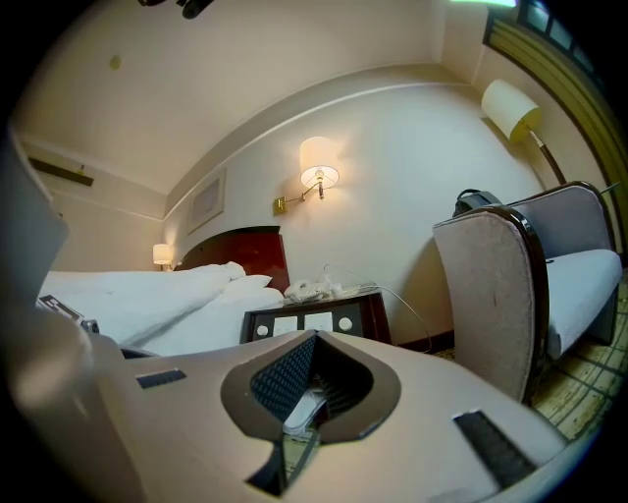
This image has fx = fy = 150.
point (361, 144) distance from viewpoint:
933 millimetres.
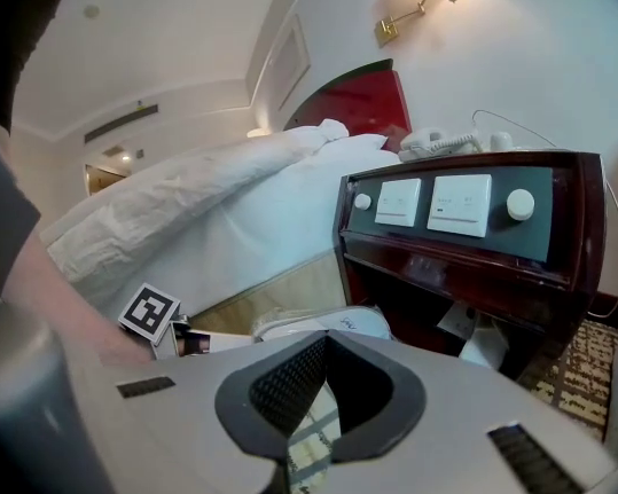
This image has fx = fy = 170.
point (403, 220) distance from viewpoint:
275 millimetres.
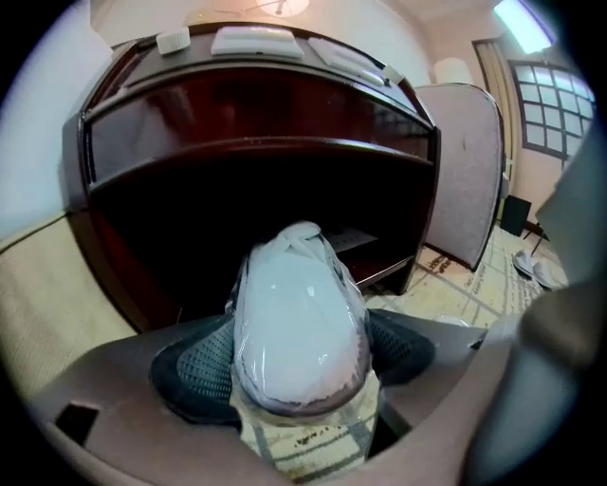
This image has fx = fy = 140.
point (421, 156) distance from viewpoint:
163 millimetres.
